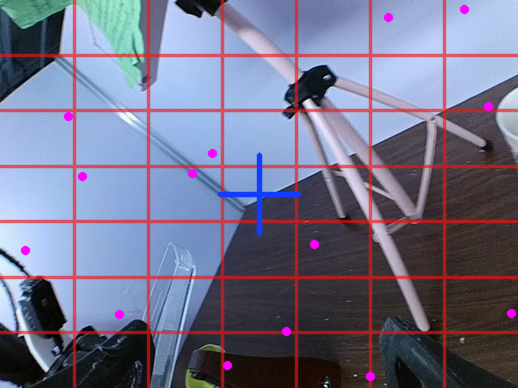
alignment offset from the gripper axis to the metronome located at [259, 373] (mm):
5 left; 203 down
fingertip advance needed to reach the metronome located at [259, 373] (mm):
97
